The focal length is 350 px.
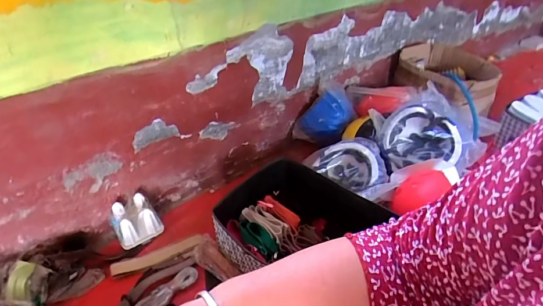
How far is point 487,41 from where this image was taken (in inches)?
80.76

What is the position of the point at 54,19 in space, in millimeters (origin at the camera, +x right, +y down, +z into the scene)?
(-455, -280, 738)

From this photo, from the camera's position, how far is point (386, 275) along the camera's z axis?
1.085ft

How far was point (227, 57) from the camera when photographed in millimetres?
1033

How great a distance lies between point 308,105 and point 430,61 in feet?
2.192

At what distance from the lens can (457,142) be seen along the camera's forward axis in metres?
1.053

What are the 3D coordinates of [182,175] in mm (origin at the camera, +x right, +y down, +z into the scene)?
(-292, 76, 1160)

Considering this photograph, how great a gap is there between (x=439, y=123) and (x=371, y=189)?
315 mm

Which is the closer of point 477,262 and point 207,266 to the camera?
point 477,262

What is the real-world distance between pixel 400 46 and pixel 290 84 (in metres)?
0.617

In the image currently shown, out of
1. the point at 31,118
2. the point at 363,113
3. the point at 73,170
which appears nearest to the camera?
the point at 31,118

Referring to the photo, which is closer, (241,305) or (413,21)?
(241,305)

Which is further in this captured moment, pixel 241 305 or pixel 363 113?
pixel 363 113

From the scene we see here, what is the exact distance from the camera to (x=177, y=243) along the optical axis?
1.022 meters

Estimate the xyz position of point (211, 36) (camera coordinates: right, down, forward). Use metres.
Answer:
(-0.168, -0.329, 0.993)

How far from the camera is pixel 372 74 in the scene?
148.5 cm

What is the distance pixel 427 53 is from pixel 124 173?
4.455 feet

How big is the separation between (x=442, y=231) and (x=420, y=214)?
0.153ft

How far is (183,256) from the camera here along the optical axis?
100.1 centimetres

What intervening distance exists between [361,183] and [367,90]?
415 millimetres

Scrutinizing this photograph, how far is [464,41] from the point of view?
1.850m

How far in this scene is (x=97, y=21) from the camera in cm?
79.0

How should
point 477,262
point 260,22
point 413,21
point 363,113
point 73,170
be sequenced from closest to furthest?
point 477,262 → point 73,170 → point 260,22 → point 363,113 → point 413,21
